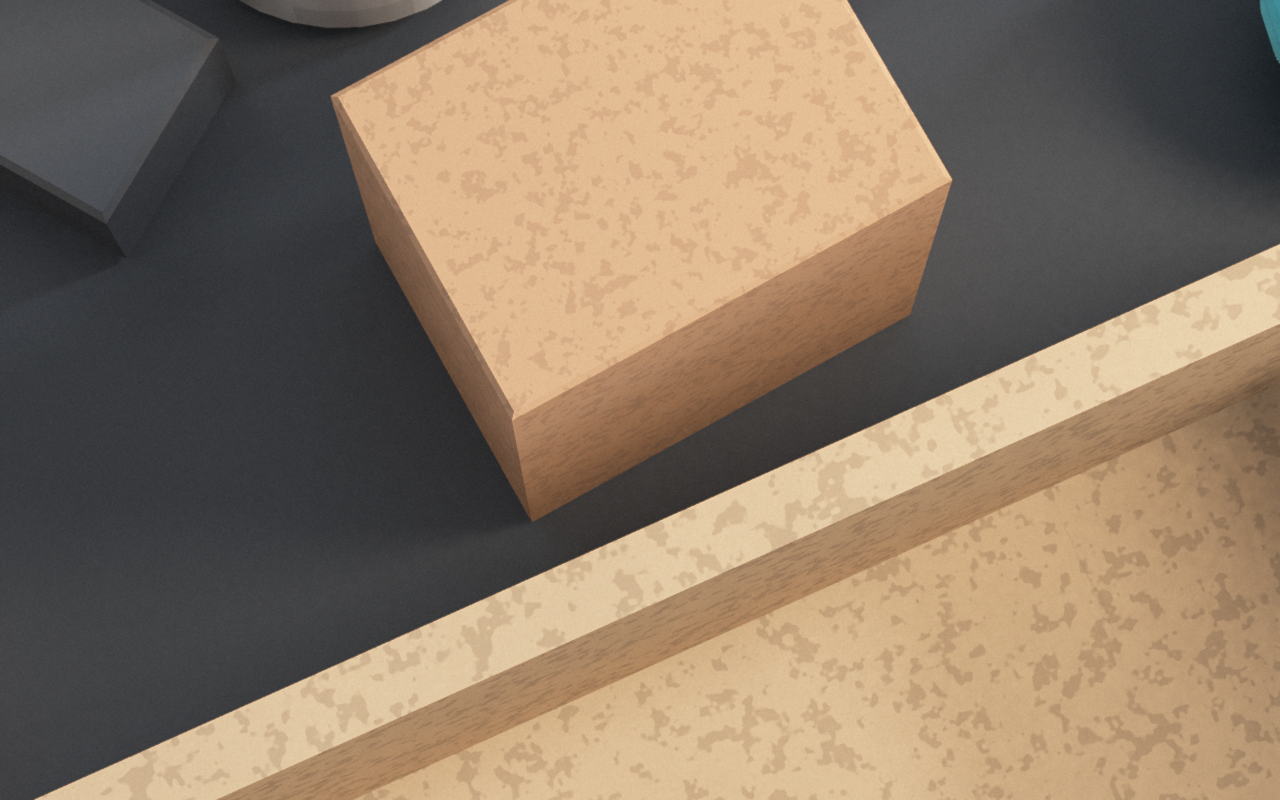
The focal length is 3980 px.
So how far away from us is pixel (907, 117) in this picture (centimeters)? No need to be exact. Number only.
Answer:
54
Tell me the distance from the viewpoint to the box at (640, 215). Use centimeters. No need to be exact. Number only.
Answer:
54
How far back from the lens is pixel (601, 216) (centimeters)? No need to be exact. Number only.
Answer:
54
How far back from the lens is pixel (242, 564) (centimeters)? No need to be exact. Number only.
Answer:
62
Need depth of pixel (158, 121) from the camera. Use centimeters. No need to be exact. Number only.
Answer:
61
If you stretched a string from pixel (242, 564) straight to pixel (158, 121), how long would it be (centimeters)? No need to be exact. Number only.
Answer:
7
